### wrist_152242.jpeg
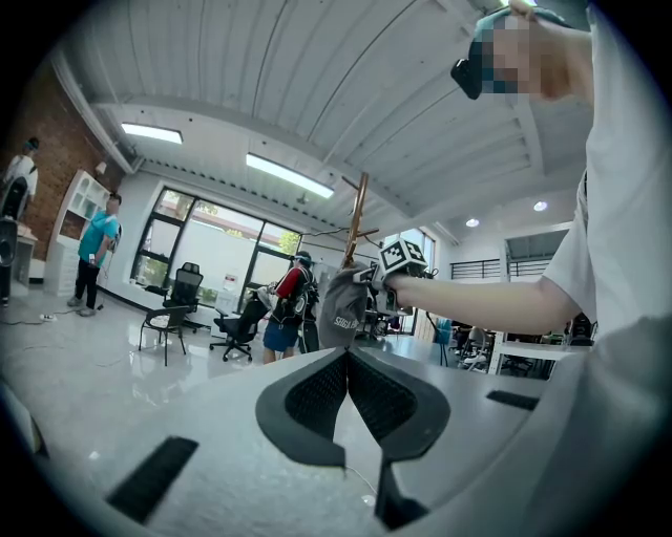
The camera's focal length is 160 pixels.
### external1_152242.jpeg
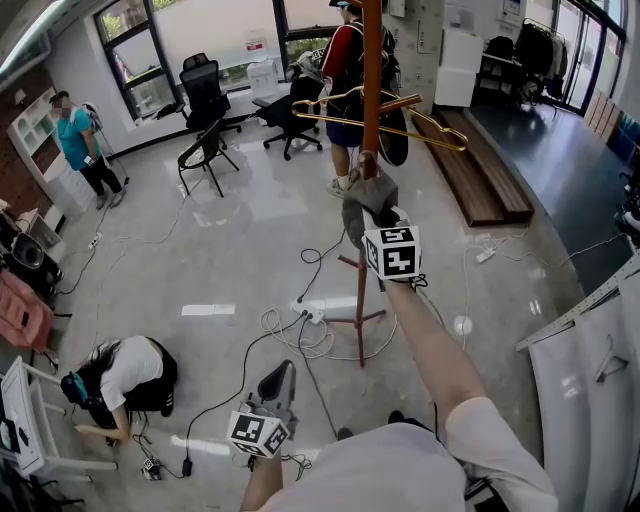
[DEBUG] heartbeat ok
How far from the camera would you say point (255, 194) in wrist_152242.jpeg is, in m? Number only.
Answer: 3.07
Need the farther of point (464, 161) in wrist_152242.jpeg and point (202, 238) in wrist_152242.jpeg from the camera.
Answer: point (202, 238) in wrist_152242.jpeg
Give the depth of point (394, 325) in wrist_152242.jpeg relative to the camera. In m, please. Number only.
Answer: 4.83
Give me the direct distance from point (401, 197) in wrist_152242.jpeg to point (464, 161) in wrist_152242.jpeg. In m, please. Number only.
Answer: 1.10
